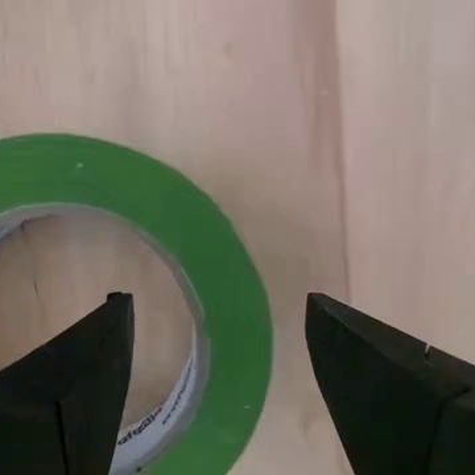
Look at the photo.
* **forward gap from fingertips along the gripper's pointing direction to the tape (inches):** 0.4
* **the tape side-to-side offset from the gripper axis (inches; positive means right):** -1.9
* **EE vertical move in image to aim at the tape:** up
